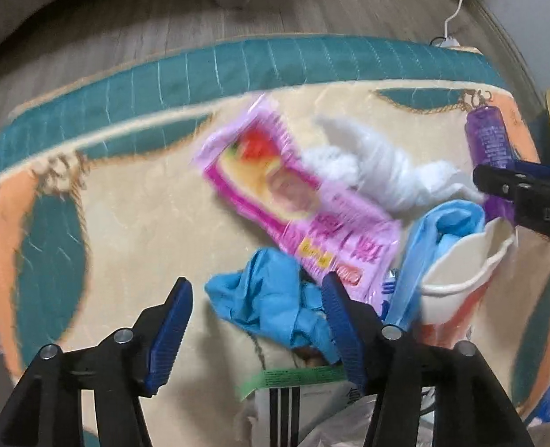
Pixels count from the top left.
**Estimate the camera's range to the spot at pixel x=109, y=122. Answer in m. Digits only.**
0.143

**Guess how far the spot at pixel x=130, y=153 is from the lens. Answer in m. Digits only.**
0.144

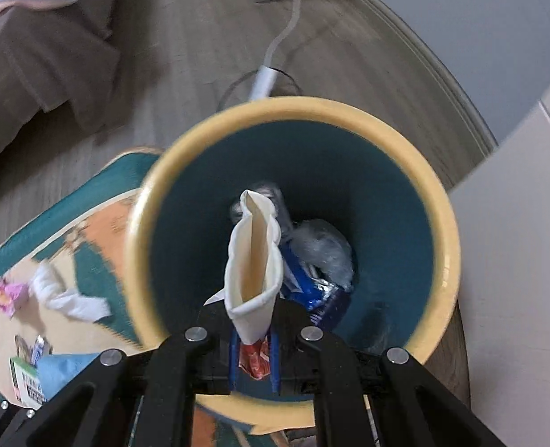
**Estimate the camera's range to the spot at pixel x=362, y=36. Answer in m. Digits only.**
0.560

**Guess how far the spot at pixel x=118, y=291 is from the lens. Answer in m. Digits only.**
0.229

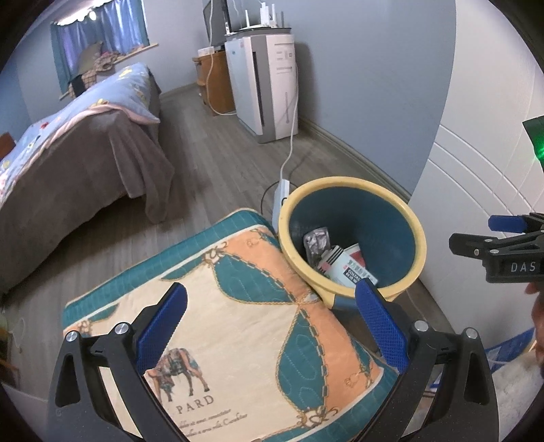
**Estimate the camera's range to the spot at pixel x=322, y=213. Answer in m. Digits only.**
0.444

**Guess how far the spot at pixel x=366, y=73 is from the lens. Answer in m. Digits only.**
0.540

